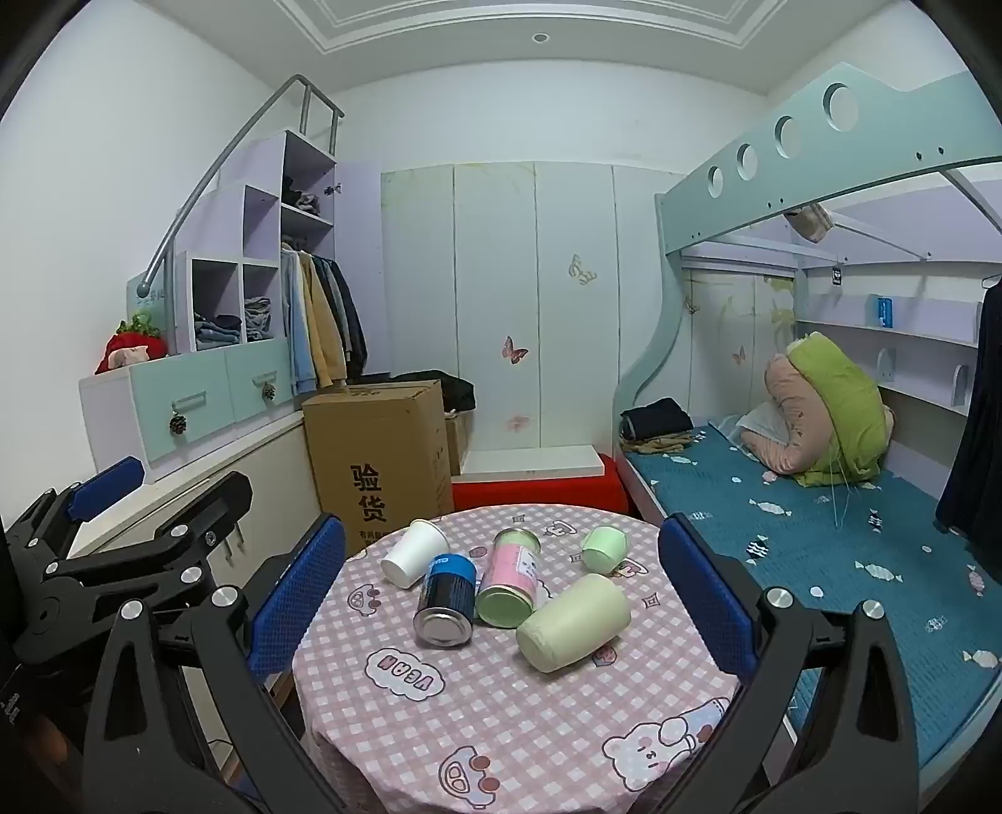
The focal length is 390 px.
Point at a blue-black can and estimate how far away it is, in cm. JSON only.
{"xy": [443, 620], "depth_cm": 35.8}
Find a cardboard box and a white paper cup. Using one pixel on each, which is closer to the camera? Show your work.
Cardboard box: at (457, 422), depth ≈ 169.1 cm
White paper cup: at (423, 541), depth ≈ 50.8 cm
Comparison: 50.8 < 169.1
Closer to the camera: white paper cup
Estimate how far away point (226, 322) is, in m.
0.977
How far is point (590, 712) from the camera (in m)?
0.272
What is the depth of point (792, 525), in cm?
91.2
